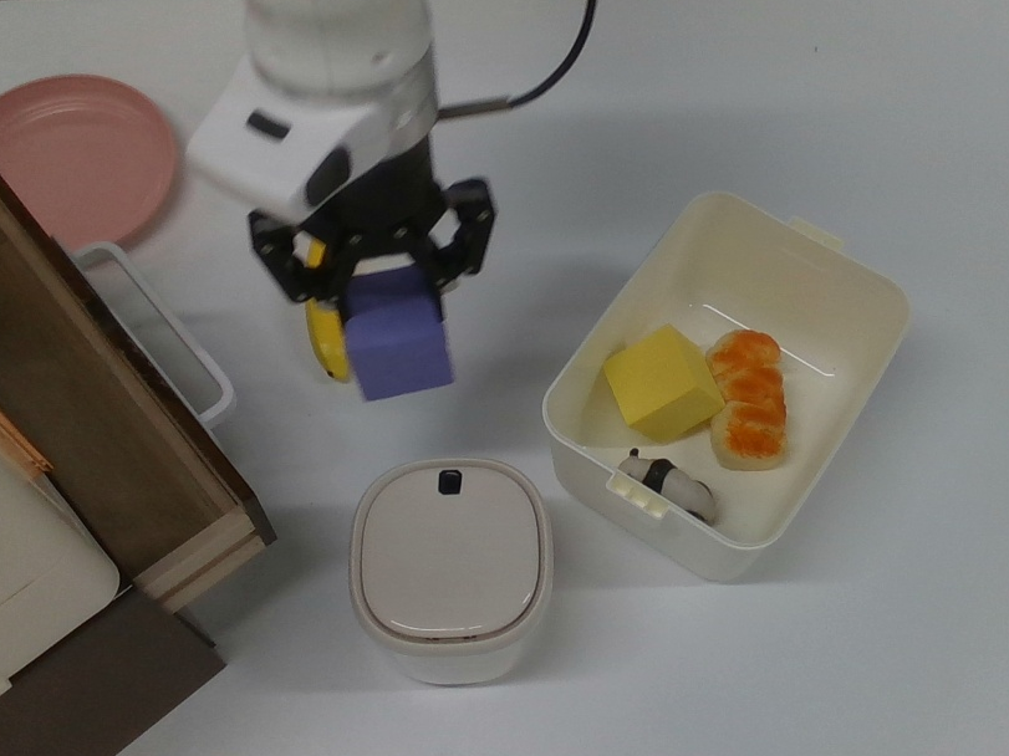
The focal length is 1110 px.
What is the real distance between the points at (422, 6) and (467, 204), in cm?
14.6
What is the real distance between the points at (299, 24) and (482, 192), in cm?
18.4
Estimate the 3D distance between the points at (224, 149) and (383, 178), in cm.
8.4
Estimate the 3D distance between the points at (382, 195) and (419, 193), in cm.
2.5
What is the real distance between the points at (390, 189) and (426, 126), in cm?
4.0
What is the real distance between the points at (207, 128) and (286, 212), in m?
0.058
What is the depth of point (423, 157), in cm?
57.9
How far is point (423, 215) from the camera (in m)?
0.629
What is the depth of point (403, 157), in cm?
56.2
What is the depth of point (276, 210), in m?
0.506
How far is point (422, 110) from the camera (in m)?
0.540
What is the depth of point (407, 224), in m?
0.627
